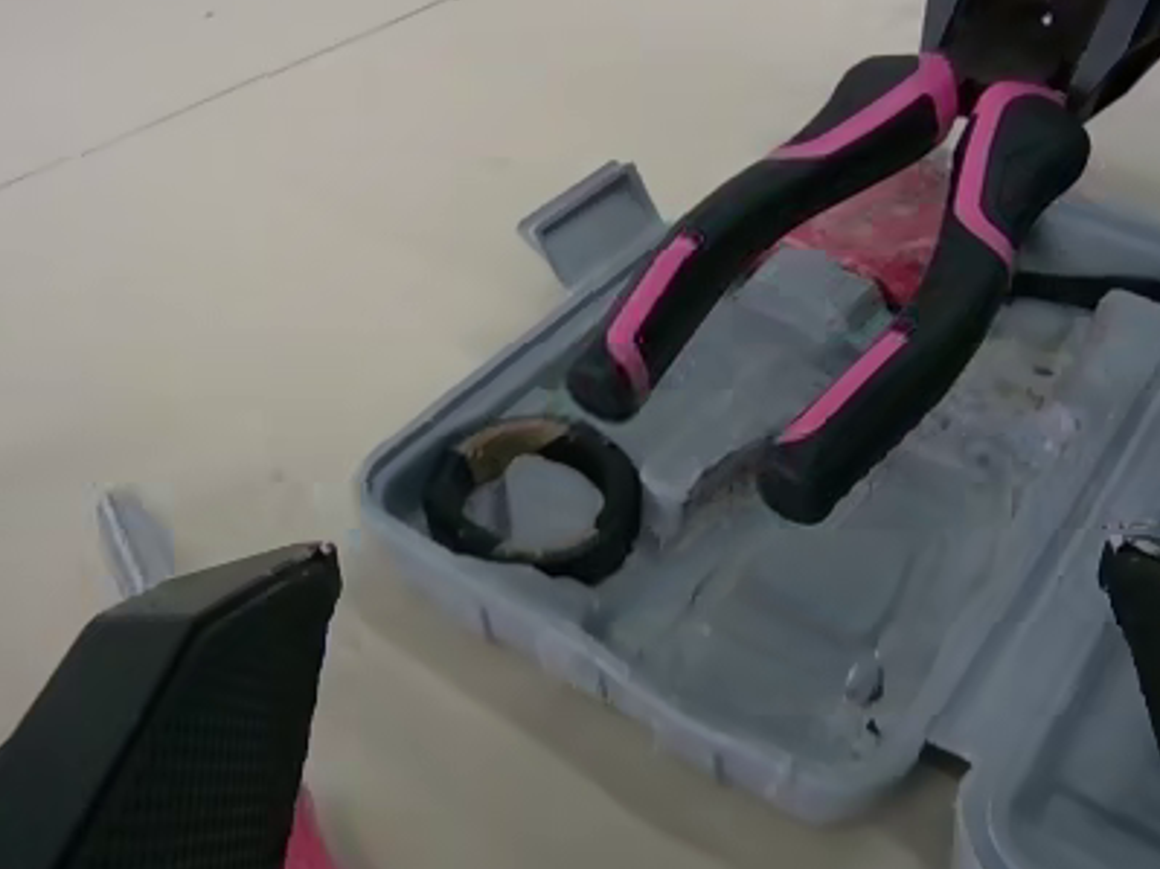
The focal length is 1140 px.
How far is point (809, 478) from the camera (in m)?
0.170
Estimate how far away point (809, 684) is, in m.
0.205
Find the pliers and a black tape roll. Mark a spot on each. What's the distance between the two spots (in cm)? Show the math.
Pliers: pixel (1030, 47), depth ≈ 22.6 cm
Black tape roll: pixel (475, 460), depth ≈ 24.3 cm
Difference in the image plane ≈ 14.1 cm
Depth difference = 24.3 − 22.6 = 1.7 cm
Straight-line distance = √(difference in the image plane² + depth difference²) = √(14.1² + 1.7²) = 14.2 cm
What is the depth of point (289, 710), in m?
0.091
